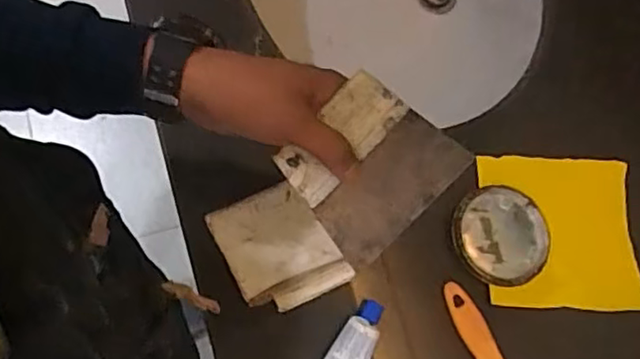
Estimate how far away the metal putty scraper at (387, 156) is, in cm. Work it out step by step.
Edges: (459, 143), (345, 258)
True size ≈ 10.8 cm
Size in the image = √((459 − 345)² + (258 − 143)²) = 162 px
Focal length ≈ 620 px
Distance from the camera = focal length × true size / size in the image = 620 × 10.8 / 162 = 41.3 cm
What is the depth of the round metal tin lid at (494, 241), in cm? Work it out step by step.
Edges: (500, 185), (500, 286)
True size ≈ 9.7 cm
Size in the image = 286 − 185 = 101 px
Distance from the camera = focal length × true size / size in the image = 620 × 9.7 / 101 = 59.5 cm
